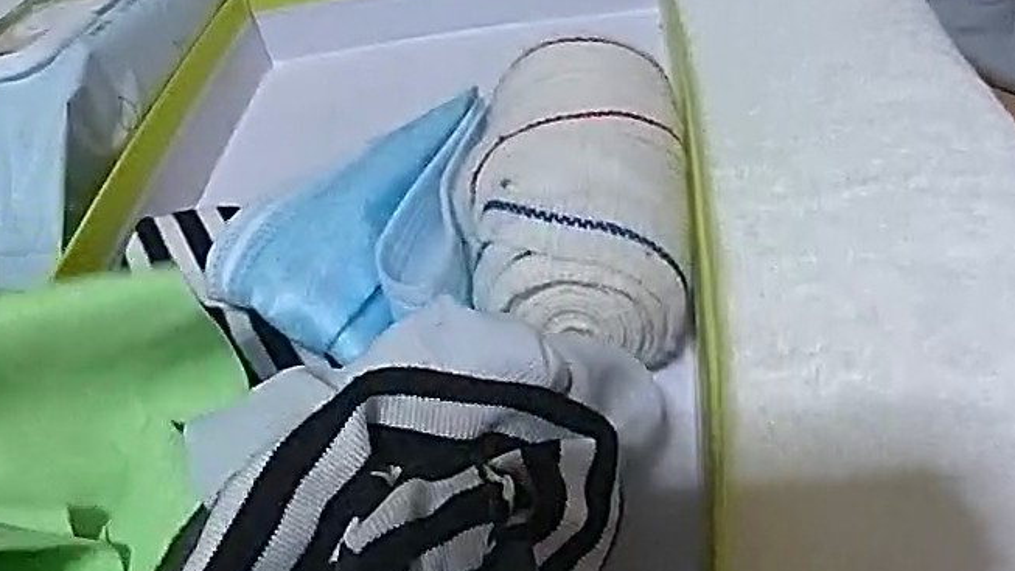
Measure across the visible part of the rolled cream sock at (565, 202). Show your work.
Real size ≈ 4.6 cm
Endpoints: (454, 202), (690, 202)
Apparent size = 690 - 454 = 236 px
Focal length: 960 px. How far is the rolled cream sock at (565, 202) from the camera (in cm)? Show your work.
Distance from the camera = focal length * real size / apparent size = 960 * 4.6 / 236 = 18.7 cm
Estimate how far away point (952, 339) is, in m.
0.182
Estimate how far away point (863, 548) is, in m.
0.157
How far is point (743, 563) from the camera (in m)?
0.162
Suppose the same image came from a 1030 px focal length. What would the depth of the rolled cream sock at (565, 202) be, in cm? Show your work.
Distance from the camera = focal length * real size / apparent size = 1030 * 4.6 / 236 = 20.1 cm
